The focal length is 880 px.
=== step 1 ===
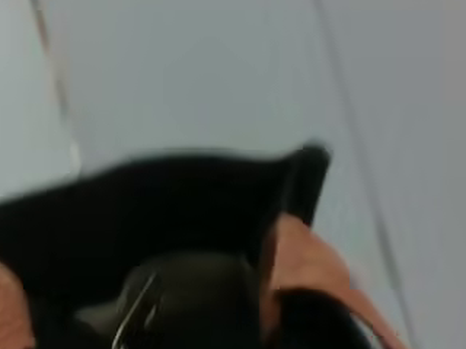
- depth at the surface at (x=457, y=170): 58.5 cm
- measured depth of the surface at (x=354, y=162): 64.4 cm
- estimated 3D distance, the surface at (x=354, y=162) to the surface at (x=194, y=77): 18.3 cm
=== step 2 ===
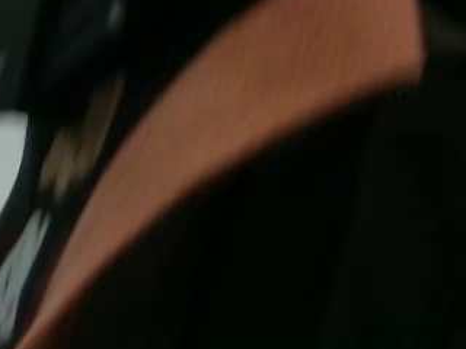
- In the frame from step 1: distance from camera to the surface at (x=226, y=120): 73.8 cm
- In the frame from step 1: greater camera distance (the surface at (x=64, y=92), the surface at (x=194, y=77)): the surface at (x=64, y=92)
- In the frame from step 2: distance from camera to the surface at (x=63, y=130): 18.4 cm
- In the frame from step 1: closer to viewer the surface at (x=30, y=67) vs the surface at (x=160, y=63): the surface at (x=160, y=63)
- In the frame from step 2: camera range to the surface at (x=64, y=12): 16.8 cm
